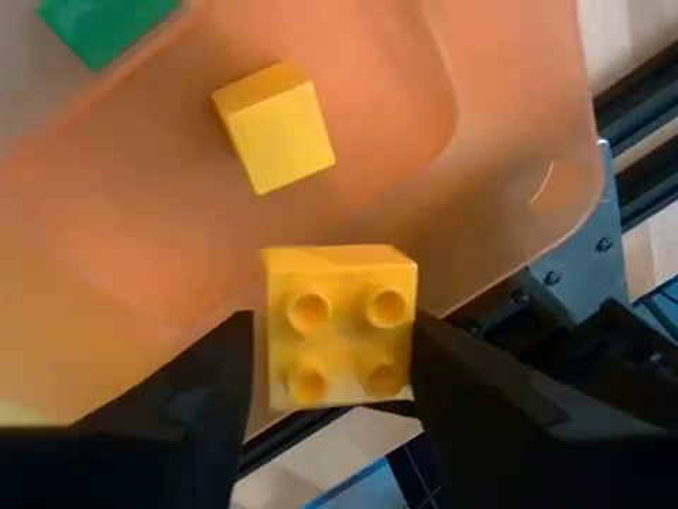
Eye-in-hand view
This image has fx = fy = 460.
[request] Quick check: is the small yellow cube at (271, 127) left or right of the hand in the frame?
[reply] Left
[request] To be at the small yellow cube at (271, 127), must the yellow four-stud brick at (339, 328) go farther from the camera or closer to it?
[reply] Farther
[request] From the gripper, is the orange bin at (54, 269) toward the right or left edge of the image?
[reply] Left
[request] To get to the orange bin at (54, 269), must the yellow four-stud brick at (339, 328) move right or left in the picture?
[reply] Left
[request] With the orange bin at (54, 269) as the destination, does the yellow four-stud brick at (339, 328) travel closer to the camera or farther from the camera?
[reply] Farther
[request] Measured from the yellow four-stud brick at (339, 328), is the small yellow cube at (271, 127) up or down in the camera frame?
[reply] Up
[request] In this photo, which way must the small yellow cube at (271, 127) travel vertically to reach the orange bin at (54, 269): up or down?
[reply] Down
